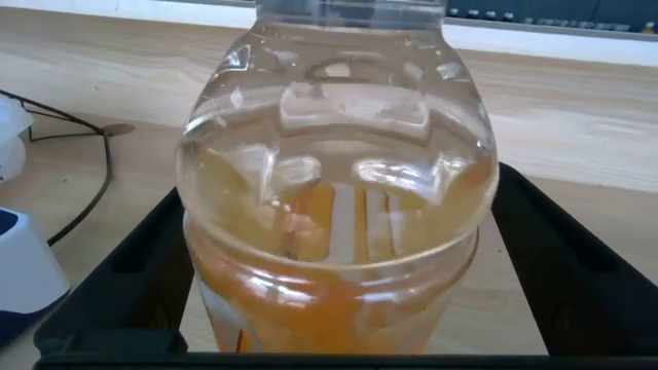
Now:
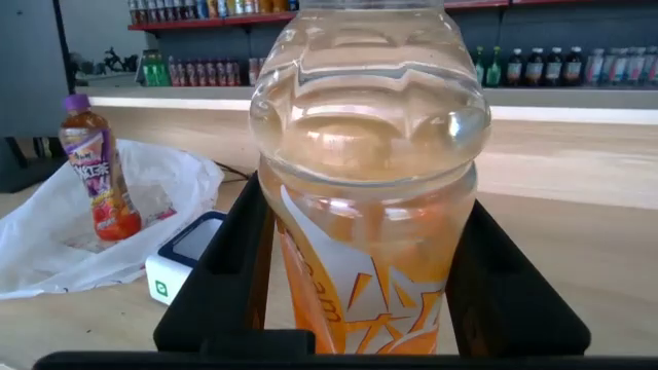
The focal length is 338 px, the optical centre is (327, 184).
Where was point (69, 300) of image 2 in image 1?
out of view
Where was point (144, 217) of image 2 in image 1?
out of view
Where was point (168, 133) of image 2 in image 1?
out of view
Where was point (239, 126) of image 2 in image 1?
[83, 54]
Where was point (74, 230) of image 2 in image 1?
out of view
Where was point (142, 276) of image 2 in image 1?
out of view
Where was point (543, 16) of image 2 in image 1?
out of view
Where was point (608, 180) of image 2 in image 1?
[582, 148]
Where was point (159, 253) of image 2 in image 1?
out of view
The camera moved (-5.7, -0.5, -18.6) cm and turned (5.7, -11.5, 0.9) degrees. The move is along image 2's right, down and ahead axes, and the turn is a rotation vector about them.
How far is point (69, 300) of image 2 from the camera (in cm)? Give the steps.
In image 1: out of view, so can't triangulate
Depth ≈ 41.3 cm
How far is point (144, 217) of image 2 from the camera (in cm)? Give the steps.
In image 1: out of view, so can't triangulate
Depth ≈ 58.8 cm
